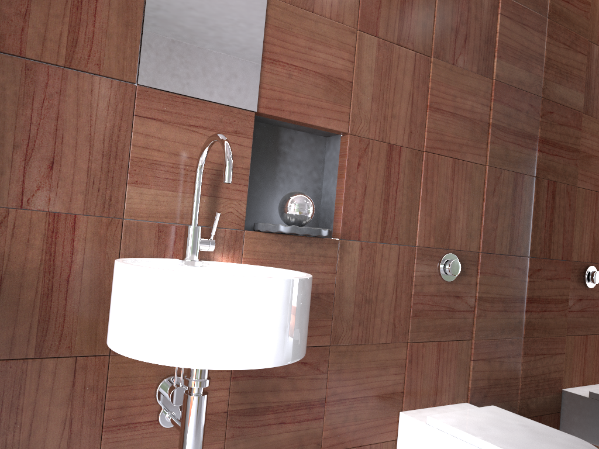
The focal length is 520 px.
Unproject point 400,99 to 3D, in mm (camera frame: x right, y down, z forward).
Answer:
(324, -401, 1666)

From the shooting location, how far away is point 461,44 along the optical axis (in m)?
1.81

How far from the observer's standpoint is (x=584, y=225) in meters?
1.87

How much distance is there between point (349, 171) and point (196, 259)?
567 mm

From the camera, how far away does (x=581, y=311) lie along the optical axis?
1.85 metres

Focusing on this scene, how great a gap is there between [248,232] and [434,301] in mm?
748

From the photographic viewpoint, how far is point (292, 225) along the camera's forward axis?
1.35m

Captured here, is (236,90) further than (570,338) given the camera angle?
No

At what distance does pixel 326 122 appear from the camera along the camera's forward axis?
1515mm

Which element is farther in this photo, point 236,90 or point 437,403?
point 437,403

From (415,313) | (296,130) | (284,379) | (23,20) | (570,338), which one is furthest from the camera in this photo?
(570,338)

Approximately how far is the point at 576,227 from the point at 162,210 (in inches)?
58.4

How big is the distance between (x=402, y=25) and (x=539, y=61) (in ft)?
2.35

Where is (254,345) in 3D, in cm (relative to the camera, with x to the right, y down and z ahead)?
(-8, 22, 94)

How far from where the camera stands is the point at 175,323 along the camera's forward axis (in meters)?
0.91

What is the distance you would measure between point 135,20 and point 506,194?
4.66 ft

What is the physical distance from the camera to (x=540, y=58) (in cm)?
204

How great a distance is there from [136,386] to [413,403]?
3.06 feet

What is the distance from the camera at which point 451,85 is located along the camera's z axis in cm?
178

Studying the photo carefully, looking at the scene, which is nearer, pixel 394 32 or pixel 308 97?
pixel 308 97

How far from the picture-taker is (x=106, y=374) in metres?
1.20

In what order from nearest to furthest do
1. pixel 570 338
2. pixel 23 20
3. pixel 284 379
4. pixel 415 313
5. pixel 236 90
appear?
1. pixel 23 20
2. pixel 236 90
3. pixel 284 379
4. pixel 415 313
5. pixel 570 338

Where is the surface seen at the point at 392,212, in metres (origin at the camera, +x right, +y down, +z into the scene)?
(0.30, -0.04, 1.66)
